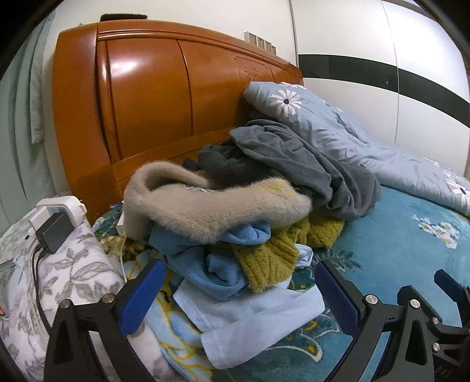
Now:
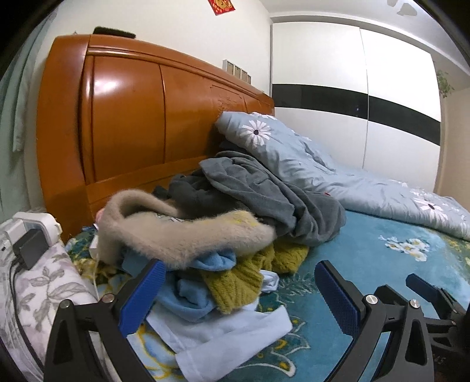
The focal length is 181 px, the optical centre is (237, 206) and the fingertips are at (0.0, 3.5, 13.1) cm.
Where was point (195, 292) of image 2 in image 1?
[226, 268]
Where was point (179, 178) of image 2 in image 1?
[208, 148]
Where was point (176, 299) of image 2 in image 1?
[205, 275]
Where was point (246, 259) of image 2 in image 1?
[280, 232]
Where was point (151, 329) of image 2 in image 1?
[177, 307]
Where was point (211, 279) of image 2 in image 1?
[243, 254]
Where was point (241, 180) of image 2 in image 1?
[275, 147]
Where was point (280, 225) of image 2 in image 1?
[318, 196]
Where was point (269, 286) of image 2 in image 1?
[303, 262]
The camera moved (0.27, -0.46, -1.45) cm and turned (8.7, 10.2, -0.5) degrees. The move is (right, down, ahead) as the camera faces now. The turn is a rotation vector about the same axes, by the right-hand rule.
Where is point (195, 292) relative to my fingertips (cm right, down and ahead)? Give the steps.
Match in image 1: (226, 268)
Lens distortion: too large to triangulate
Depth ~ 15.5 cm
Right of the camera ~ -4.0 cm
Down from the camera ~ 8.2 cm
From the fingertips = (right, down, depth) - fingertips = (-4.0, 8.2, 15.5) - (0.0, 3.5, 13.1) = (-4.0, 4.7, 2.4) cm
Would the fingertips close on that exact spot? no
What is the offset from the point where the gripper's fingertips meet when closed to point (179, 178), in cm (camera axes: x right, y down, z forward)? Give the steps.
Match in image 1: (208, 148)
Lens distortion: small
With the camera's turn undone = (208, 148) rotated by (-8.7, -10.2, 0.5) degrees = (176, 175)
Shift in x = 176 - 179 = -3 px, too small to triangulate
Depth ~ 30.9 cm
Right of the camera ~ -10.5 cm
Down from the camera ~ -5.0 cm
From the fingertips = (right, down, depth) - fingertips = (-10.5, -5.0, 30.9) - (0.0, 3.5, 13.1) = (-10.5, -8.5, 17.8) cm
Would the fingertips close on that exact spot? no
